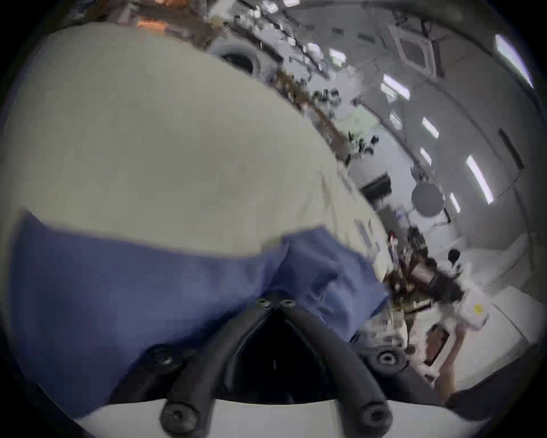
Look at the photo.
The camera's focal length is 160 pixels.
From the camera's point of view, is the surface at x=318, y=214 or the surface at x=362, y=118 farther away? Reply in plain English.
The surface at x=362, y=118 is further away.

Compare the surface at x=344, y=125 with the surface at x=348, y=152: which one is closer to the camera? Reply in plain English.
It's the surface at x=348, y=152.

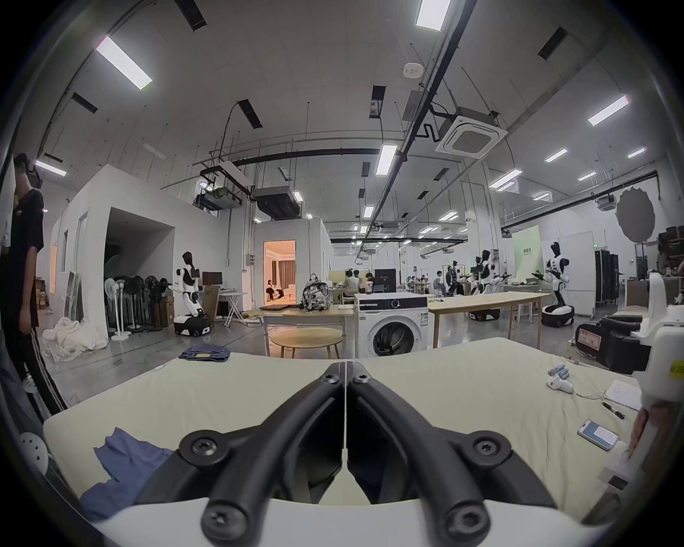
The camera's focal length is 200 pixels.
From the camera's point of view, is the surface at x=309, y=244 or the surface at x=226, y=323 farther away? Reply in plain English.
The surface at x=309, y=244 is further away.

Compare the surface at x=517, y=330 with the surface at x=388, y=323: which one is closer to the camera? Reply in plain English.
It's the surface at x=388, y=323.

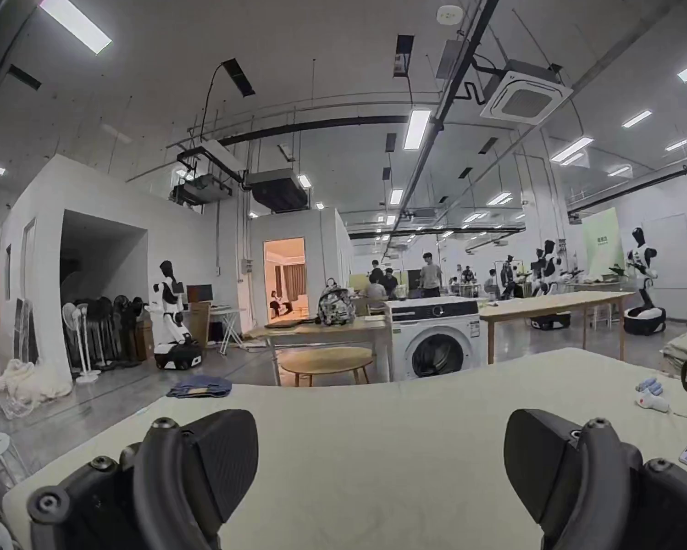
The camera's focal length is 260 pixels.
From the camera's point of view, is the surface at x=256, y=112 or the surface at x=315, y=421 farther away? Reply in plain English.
The surface at x=256, y=112 is further away.

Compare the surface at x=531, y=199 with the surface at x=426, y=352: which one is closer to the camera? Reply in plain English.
It's the surface at x=426, y=352.

